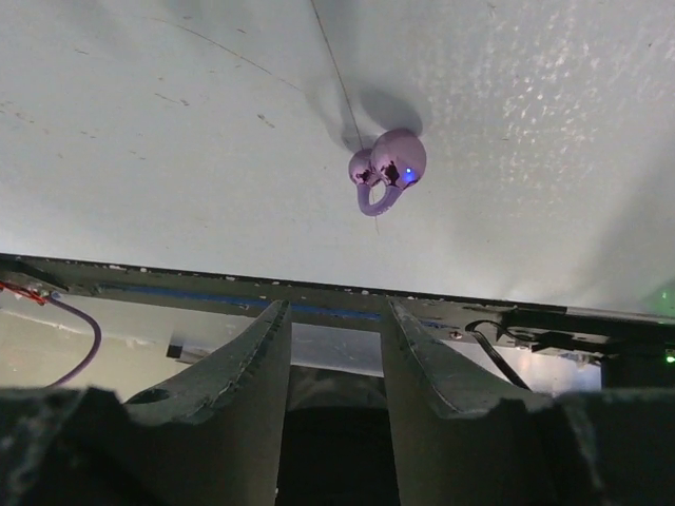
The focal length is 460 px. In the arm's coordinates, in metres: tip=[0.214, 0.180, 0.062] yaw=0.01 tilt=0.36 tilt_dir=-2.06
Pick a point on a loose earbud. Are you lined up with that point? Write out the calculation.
Loose earbud: at (385, 169)
Going straight down, the gripper lands at: (362, 169)
Error right in the image: about 0.008 m
Error up in the image: about 0.027 m
Image right, in the arm's axes = (cos(yaw), sin(yaw)) = (cos(0.01), sin(0.01)) = (1.000, 0.010)
Image up, in the arm's axes = (-sin(yaw), cos(yaw)) = (-0.010, 1.000)
Move = error right * image right + error up * image up = 0.008 * (1.000, 0.010) + 0.027 * (-0.010, 1.000) = (0.008, 0.027) m
Target = tip + move = (0.214, 0.180) + (0.008, 0.027) = (0.222, 0.207) m
Length of the move = sqrt(0.008^2 + 0.027^2) = 0.028 m
Lined up (within 0.02 m)? 0.028 >= 0.02, so no
